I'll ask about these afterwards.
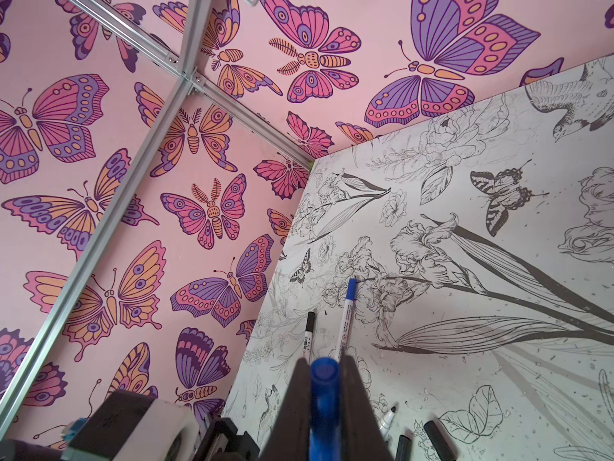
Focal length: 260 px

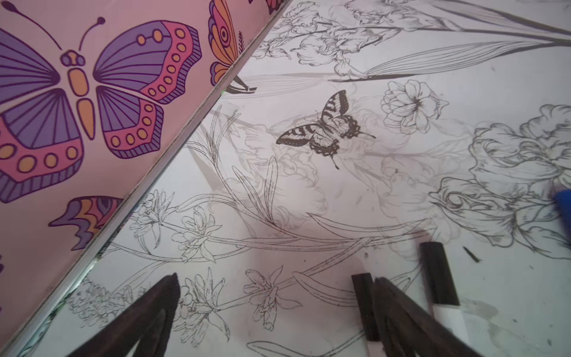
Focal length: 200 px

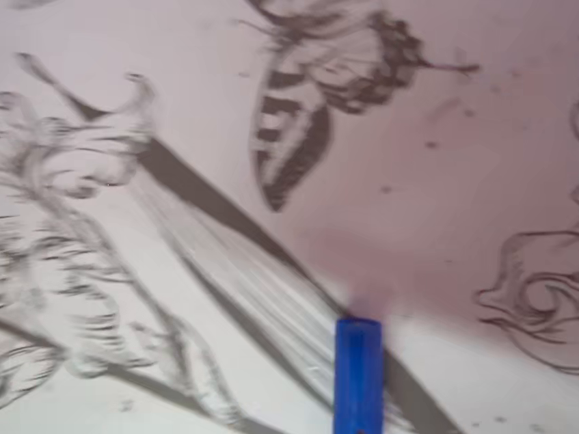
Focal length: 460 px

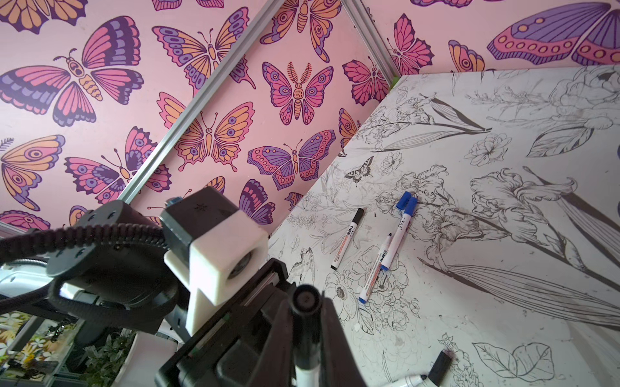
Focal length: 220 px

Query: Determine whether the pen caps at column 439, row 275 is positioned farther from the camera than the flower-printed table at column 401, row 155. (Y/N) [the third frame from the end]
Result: N
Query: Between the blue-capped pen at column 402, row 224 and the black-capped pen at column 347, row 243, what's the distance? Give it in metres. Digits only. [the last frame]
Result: 0.121
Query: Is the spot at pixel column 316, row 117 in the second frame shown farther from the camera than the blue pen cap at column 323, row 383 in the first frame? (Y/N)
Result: Y
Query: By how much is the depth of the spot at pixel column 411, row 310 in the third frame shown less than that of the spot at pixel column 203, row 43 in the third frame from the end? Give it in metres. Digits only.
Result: 0.154
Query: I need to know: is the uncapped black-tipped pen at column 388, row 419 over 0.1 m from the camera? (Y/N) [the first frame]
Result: Y
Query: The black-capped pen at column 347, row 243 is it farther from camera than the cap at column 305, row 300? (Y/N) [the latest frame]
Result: Y
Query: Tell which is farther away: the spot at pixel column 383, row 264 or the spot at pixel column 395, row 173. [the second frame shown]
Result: spot at pixel column 395, row 173
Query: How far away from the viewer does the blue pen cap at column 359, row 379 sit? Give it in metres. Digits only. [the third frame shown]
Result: 0.133
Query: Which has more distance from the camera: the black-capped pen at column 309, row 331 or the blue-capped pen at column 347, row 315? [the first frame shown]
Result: black-capped pen
